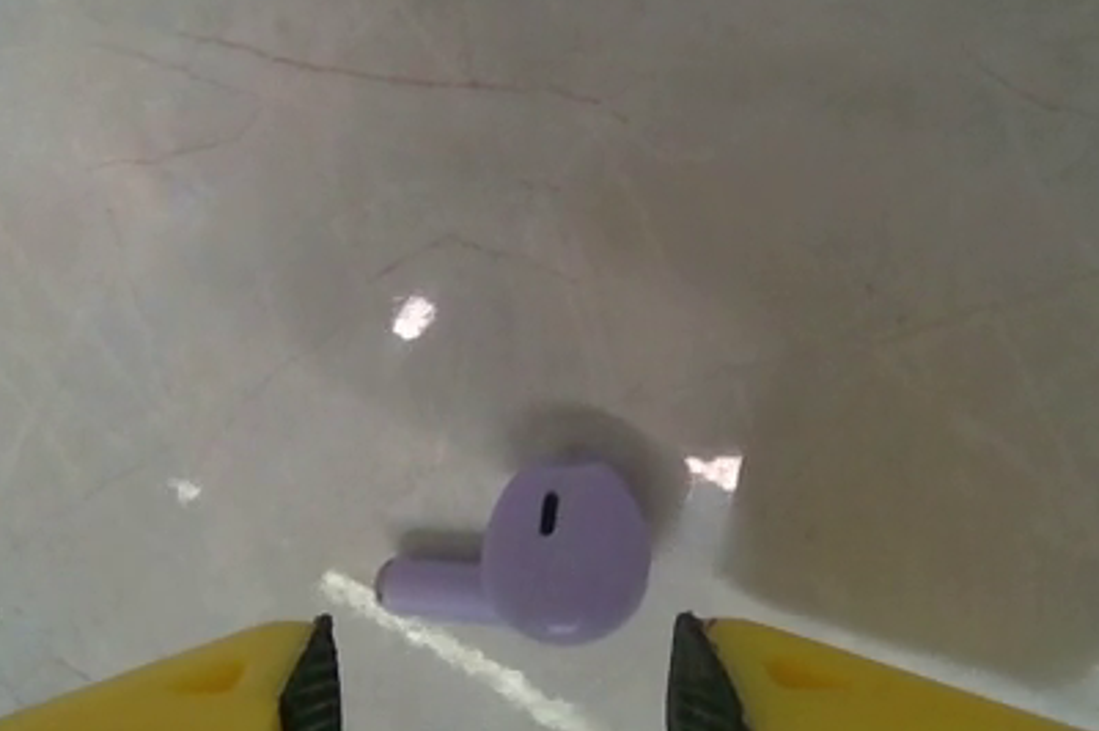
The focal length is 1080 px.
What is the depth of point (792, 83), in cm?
8.1
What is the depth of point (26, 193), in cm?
12.0
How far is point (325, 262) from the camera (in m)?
0.11
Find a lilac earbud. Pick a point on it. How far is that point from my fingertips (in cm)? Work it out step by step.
Where the fingertips would meet: at (501, 674), depth ≈ 9.3 cm
Lilac earbud: at (561, 572), depth ≈ 10.1 cm
Ahead = object depth - fingertip depth = 10.1 - 9.3 = 0.8 cm
Right of the fingertips ≈ 0.6 cm
Down from the fingertips ≈ -0.7 cm
Straight-line distance = sqrt(ahead^2 + right^2 + down^2) = sqrt(0.8^2 + 0.6^2 + (-0.7)^2) = 1.2 cm
